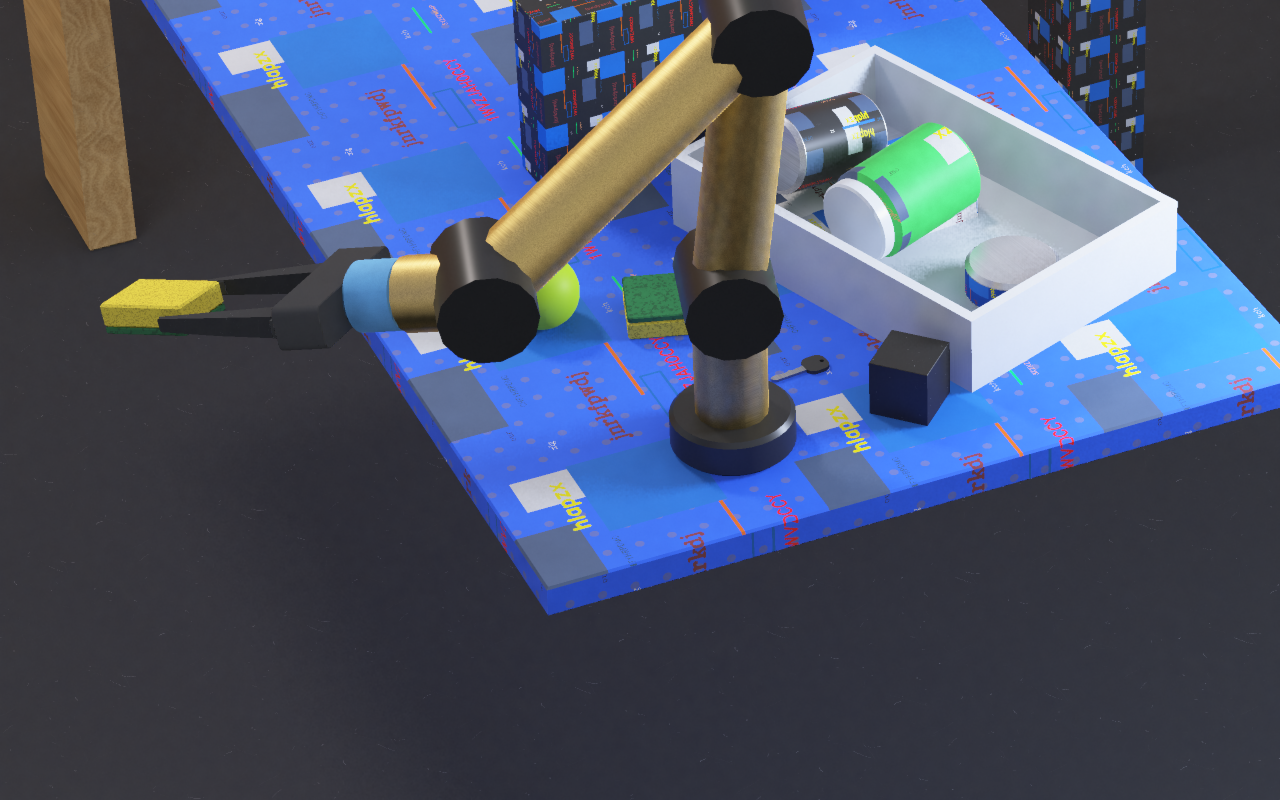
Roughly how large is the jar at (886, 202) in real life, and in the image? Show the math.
Actual span ≈ 14.2 cm
Opposite edges: (835, 235), (969, 150)
Span in pixels = √((969 − 835)² + (235 − 150)²) = 159 px
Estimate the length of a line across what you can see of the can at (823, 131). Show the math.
Actual span ≈ 7.3 cm
Opposite edges: (815, 101), (837, 179)
Span in pixels = √((837 − 815)² + (179 − 101)²) = 81 px
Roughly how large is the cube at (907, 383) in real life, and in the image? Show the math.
Actual span ≈ 7.4 cm
Opposite edges: (900, 419), (918, 335)
Span in pixels = √((918 − 900)² + (419 − 335)²) = 86 px
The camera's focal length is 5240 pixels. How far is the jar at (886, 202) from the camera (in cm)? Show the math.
Depth = focal length × actual span ÷ span in pixels = 5240 × 14.2 ÷ 159 = 468.0 cm
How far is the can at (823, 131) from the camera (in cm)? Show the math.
Depth = focal length × actual span ÷ span in pixels = 5240 × 7.3 ÷ 81 = 472.2 cm
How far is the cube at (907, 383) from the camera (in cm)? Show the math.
Depth = focal length × actual span ÷ span in pixels = 5240 × 7.4 ÷ 86 = 450.9 cm
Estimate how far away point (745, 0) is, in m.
4.219
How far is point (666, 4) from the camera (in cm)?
476.4
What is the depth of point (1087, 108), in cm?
623.2
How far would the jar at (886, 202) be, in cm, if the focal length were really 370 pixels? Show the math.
Depth = focal length × actual span ÷ span in pixels = 370 × 14.2 ÷ 159 = 33.0 cm
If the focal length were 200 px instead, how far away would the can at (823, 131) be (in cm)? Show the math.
Depth = focal length × actual span ÷ span in pixels = 200 × 7.3 ÷ 81 = 18.0 cm
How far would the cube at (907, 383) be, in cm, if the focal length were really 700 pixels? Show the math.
Depth = focal length × actual span ÷ span in pixels = 700 × 7.4 ÷ 86 = 60.2 cm
